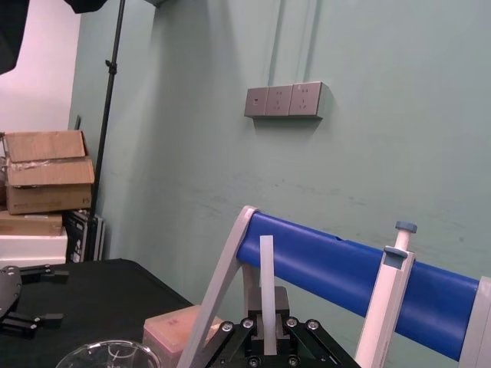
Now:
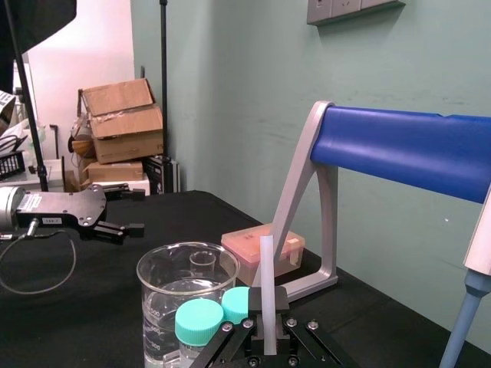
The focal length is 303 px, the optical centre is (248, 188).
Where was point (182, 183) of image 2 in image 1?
[105, 242]
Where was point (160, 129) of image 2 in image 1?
[89, 184]
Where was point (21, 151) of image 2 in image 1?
out of view
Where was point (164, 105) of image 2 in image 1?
[99, 162]
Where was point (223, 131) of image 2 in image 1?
[157, 195]
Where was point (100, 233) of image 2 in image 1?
[9, 326]
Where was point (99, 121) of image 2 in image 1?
[18, 168]
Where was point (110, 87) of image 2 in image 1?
[38, 135]
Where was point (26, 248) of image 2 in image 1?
out of view
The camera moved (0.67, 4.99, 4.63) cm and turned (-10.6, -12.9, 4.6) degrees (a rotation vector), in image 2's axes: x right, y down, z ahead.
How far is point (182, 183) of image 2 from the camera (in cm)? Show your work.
In image 1: (105, 242)
Lens distortion: small
Without the rotation = (105, 242) rotated by (10.6, 12.9, -4.6) degrees = (185, 191)
Shift in y = 191 - 183 = 8 px, too small to triangulate
Depth by eye ≈ 191.9 cm
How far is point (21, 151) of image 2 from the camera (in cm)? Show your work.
In image 1: out of view, so can't triangulate
Depth by eye ≈ 122.1 cm
